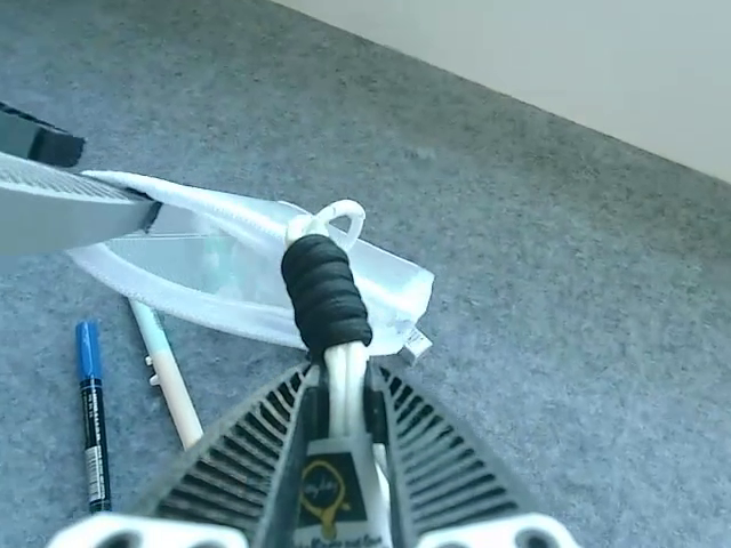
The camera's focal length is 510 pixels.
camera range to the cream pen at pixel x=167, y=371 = 11.9 inches
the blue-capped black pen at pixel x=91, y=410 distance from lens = 11.1 inches
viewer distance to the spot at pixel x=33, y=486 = 10.5 inches
